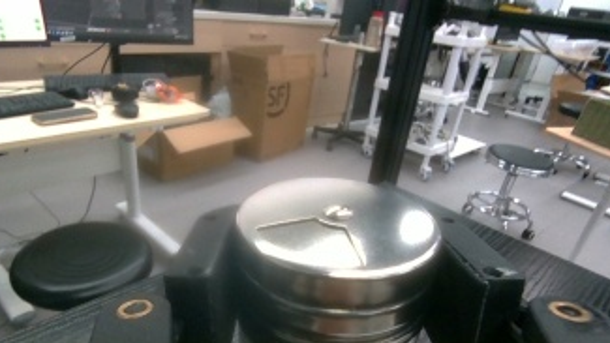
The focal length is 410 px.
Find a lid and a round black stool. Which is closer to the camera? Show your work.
Lid: pixel (325, 227), depth ~ 7.5 cm
Round black stool: pixel (89, 257), depth ~ 95.2 cm
Compare the depths: 7.5 < 95.2
Closer to the camera: lid
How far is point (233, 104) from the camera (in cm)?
255.7
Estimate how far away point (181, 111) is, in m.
1.327
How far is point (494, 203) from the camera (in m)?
2.211
